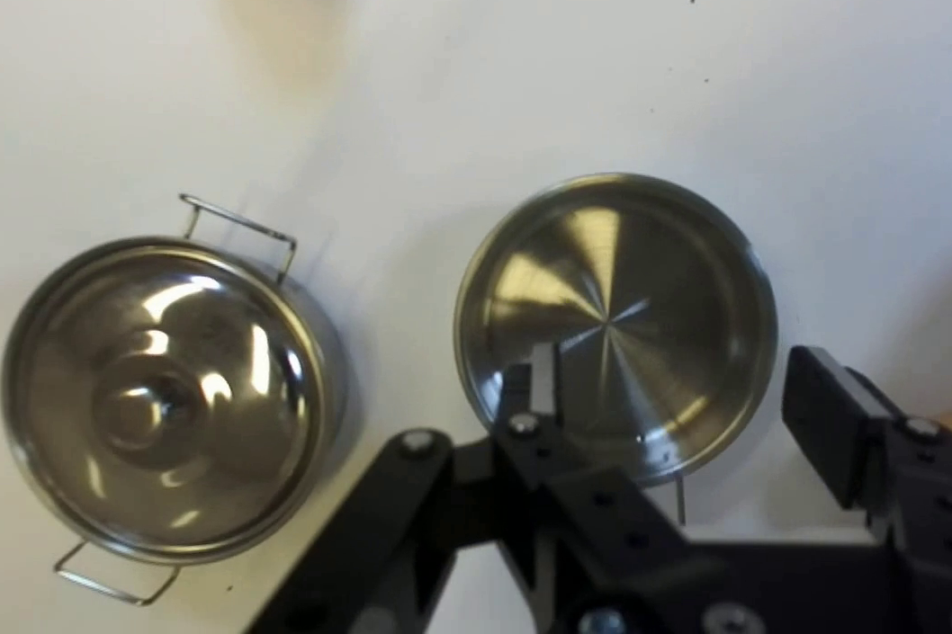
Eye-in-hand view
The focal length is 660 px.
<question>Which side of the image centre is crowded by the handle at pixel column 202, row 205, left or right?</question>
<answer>left</answer>
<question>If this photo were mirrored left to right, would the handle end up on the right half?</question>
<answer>yes</answer>
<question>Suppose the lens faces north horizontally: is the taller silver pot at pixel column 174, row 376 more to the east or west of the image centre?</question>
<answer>west</answer>
